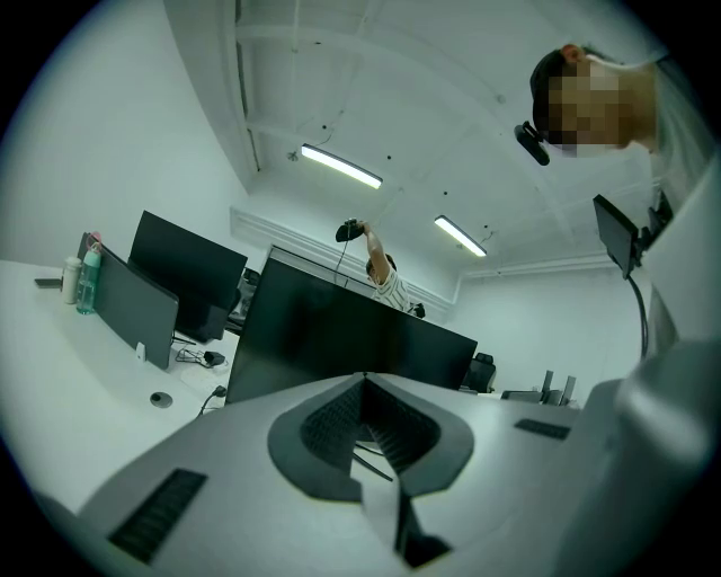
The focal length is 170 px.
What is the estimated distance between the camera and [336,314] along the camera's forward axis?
1.200 ft

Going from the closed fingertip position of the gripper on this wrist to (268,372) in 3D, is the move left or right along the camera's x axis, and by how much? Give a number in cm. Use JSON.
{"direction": "left", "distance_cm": 21.3}

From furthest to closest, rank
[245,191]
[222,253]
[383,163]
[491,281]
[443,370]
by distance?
[491,281] → [245,191] → [383,163] → [222,253] → [443,370]

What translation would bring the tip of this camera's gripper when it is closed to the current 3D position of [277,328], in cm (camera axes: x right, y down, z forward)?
(-18.5, 3.0, 22.5)

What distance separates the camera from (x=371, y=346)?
386 mm

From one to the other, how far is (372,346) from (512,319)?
3.743m

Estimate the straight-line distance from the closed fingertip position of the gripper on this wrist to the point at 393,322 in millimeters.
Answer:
296

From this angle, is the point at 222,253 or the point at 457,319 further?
the point at 457,319

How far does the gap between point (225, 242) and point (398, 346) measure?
3863 millimetres

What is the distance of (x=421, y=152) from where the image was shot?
1977mm

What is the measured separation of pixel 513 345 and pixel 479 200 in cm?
268.9

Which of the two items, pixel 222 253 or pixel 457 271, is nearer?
pixel 222 253

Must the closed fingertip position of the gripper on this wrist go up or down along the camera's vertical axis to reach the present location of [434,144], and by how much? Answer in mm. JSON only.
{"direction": "up", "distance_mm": 2008}

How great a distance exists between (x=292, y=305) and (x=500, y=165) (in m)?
2.902

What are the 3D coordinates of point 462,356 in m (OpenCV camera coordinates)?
(0.306, 0.205, 0.451)

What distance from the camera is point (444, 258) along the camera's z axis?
13.635 ft

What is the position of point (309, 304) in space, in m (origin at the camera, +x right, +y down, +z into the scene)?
(-0.110, 0.033, 0.351)

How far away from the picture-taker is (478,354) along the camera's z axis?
113.16 inches

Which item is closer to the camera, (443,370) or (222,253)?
(443,370)

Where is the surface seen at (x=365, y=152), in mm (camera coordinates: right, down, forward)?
(71, -2180, 2290)

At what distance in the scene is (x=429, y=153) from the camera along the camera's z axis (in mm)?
1945

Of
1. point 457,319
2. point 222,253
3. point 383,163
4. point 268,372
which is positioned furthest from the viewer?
point 457,319

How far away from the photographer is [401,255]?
3866 mm

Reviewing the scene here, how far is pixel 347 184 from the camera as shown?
307.0cm

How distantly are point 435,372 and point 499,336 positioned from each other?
3.554 m

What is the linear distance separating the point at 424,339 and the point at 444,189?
2.976m

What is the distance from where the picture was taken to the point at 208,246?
54.8 cm
